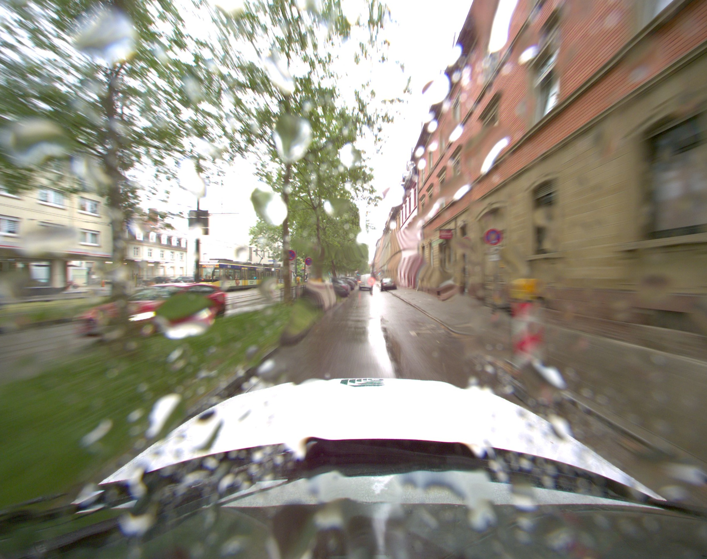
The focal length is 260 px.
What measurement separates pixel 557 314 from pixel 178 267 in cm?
8677

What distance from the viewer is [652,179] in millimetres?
4891

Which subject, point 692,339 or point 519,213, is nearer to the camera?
point 692,339

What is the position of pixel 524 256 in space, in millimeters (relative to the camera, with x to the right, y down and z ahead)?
(5061, -658, 8055)

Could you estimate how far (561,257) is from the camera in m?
6.72

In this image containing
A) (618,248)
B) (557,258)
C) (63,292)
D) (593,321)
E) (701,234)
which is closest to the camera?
(701,234)

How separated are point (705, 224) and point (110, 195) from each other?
8247mm

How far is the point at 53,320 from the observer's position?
29.0ft

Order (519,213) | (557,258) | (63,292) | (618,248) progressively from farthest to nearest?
(63,292) > (519,213) > (557,258) > (618,248)

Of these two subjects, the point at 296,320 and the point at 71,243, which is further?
the point at 71,243

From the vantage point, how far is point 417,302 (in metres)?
14.3

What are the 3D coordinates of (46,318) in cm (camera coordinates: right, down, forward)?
(-1045, 135, 886)

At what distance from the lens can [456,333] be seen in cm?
714

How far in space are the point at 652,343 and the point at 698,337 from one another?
0.68 m

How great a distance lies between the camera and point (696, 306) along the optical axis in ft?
13.0

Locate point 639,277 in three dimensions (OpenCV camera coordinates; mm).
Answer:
(5126, -11, 4825)

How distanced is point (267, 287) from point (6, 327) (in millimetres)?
25397

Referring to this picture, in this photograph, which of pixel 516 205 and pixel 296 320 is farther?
pixel 516 205

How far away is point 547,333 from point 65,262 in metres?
35.6

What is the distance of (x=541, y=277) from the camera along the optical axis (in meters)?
7.53

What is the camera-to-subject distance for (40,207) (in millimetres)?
20408

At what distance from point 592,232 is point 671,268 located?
1.70 metres

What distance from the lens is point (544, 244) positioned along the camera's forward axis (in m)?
8.95
